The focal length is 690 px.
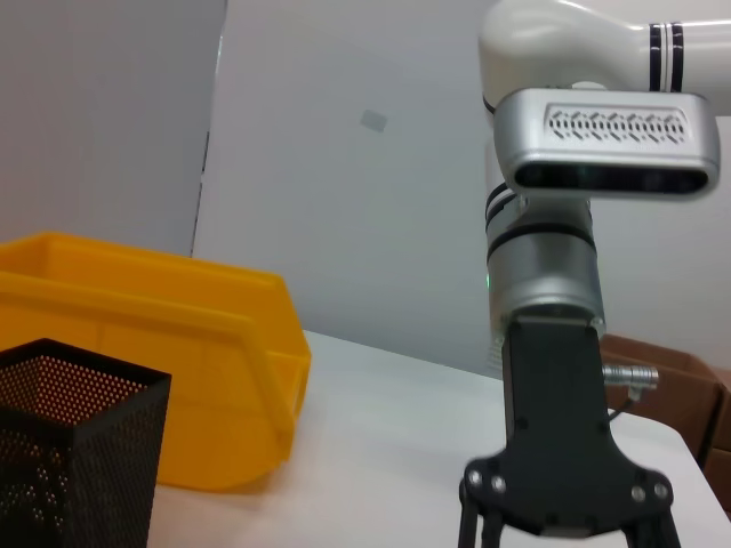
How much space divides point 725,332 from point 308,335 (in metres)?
2.458

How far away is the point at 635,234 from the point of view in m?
2.739

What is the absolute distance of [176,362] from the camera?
419 mm

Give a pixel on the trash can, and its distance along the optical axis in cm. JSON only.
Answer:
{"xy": [173, 344], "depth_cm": 41.6}

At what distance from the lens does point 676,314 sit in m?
2.784

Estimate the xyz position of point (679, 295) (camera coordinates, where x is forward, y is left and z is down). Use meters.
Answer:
(2.769, -1.265, 0.073)

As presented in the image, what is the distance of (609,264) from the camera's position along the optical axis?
277.3cm

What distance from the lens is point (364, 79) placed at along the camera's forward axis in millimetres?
855

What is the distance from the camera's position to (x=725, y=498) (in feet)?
8.028

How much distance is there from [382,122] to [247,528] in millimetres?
569

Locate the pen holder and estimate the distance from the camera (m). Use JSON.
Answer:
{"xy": [69, 458], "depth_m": 0.266}

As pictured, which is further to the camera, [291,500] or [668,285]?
[668,285]

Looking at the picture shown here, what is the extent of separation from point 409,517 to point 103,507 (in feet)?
0.751

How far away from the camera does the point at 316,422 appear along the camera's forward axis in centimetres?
58.8

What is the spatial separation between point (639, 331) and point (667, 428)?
2222mm

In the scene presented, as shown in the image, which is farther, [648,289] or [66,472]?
[648,289]

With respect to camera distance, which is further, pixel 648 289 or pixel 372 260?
pixel 648 289

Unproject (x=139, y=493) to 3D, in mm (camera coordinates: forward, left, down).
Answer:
(326, 101, 101)

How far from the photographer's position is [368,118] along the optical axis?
863 mm
